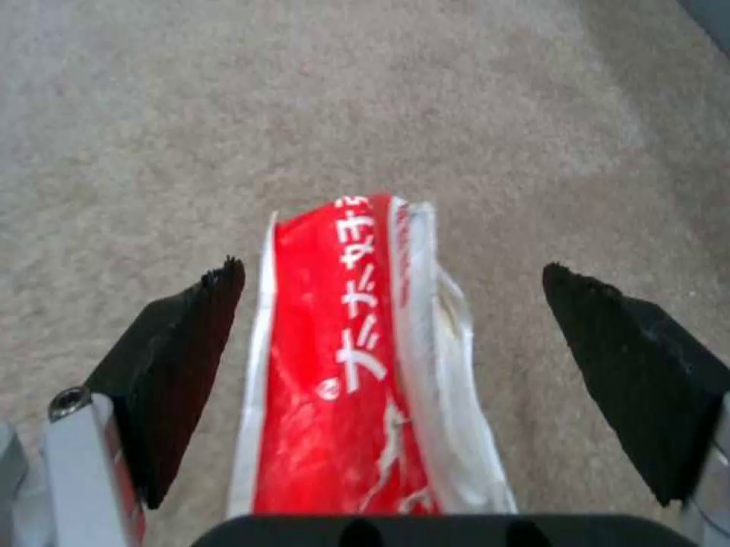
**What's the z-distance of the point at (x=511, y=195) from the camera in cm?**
24.7 cm

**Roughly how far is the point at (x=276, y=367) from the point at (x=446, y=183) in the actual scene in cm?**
15.0 cm

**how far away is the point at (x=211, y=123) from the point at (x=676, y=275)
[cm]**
31.2 cm

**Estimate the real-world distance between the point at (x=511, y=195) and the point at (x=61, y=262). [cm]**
26.6 cm

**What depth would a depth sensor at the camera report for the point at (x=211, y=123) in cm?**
26.8 cm

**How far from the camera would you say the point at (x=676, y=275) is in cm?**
21.8 cm

